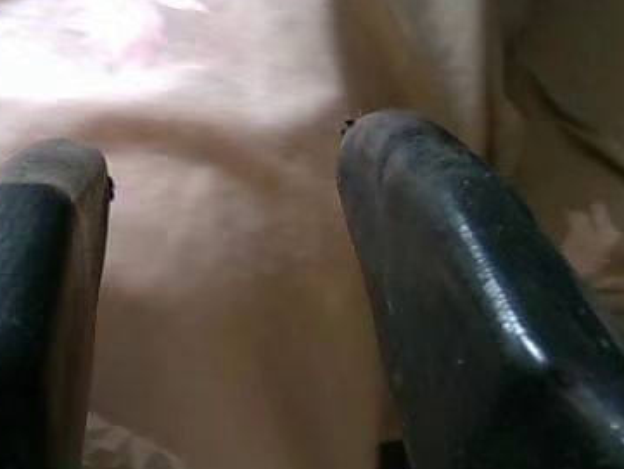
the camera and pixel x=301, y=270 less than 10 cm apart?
no
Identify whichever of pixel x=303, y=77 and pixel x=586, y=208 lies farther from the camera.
My answer is pixel x=586, y=208.
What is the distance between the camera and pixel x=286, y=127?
That's 22.3 cm.
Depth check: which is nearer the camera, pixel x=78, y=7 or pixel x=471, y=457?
Pixel x=471, y=457, I think.
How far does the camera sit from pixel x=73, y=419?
Looks like 6.5 cm.
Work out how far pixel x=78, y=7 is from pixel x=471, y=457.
Around 23.2 cm.
